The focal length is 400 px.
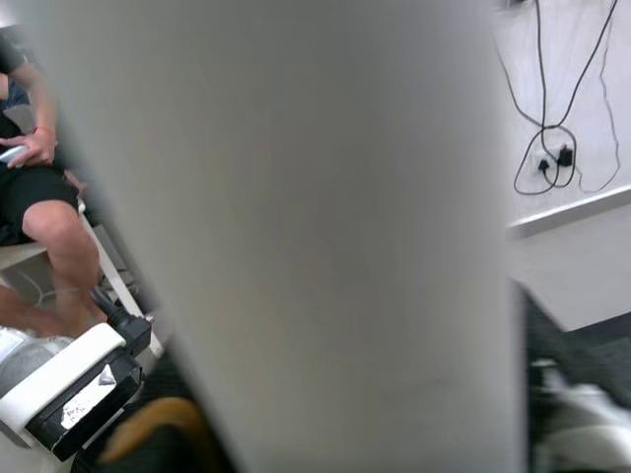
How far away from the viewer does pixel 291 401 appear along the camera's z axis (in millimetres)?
63

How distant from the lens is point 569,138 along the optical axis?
123.1 centimetres

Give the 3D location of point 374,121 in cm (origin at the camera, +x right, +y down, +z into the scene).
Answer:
(0.7, -1.3, 4.7)

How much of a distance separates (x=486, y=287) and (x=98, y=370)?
15.5 centimetres

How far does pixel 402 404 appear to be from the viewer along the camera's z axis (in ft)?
0.205

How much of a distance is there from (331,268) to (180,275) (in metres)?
0.022

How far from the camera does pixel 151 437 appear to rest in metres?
0.060

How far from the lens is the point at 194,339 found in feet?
0.205

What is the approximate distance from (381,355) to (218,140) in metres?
0.038

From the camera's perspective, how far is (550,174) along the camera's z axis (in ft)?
4.209

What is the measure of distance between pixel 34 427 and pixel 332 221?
15.9cm

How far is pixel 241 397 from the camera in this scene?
6.5 centimetres

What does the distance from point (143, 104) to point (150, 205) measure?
0.013 metres

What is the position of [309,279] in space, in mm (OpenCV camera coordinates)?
(-1, 6, 54)

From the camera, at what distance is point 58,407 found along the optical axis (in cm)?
14.7

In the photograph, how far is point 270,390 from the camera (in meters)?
0.063

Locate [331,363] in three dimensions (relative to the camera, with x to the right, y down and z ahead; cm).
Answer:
(0.2, 1.9, 5.9)
